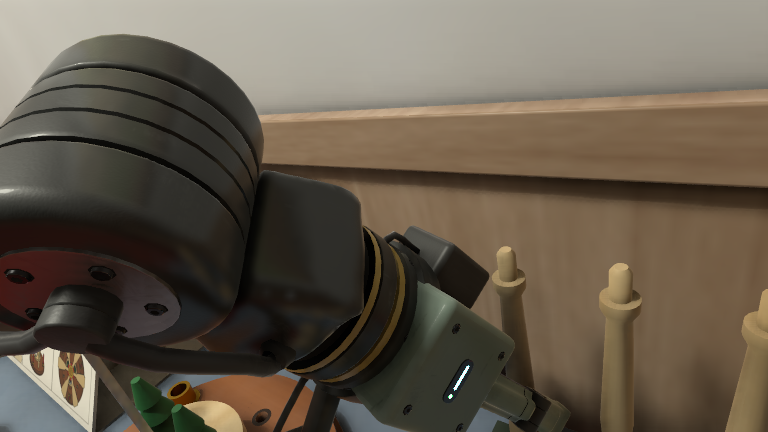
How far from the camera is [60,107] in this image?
101 mm

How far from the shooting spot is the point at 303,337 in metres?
0.142

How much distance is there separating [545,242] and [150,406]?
0.304 m

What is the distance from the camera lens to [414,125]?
28.7 centimetres

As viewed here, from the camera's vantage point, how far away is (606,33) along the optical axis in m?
0.220

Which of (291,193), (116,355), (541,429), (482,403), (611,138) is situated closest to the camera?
(116,355)

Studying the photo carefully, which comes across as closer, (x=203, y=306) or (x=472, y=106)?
(x=203, y=306)

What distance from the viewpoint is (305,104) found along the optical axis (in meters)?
0.362

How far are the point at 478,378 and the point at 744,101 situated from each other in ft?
0.533

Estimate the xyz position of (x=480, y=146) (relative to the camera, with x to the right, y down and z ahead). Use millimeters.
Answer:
(58, -42, 267)

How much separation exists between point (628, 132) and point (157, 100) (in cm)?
20.7

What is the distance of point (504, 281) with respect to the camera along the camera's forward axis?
240 millimetres

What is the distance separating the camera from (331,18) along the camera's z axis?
0.307 metres

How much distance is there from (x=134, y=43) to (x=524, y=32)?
195 millimetres

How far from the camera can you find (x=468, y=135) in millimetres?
268

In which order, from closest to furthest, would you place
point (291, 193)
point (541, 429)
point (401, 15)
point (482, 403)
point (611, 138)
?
point (291, 193) < point (482, 403) < point (611, 138) < point (541, 429) < point (401, 15)

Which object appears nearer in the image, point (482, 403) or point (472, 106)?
point (482, 403)

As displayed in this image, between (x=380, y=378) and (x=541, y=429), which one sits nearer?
(x=380, y=378)

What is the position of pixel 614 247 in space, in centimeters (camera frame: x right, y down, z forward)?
(13.7, 1.9, 26.3)

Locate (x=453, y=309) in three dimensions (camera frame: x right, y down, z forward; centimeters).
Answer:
(2.5, 3.4, 16.1)

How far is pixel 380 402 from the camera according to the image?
159mm

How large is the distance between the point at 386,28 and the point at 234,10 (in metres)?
0.146

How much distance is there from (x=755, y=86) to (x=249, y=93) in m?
0.351
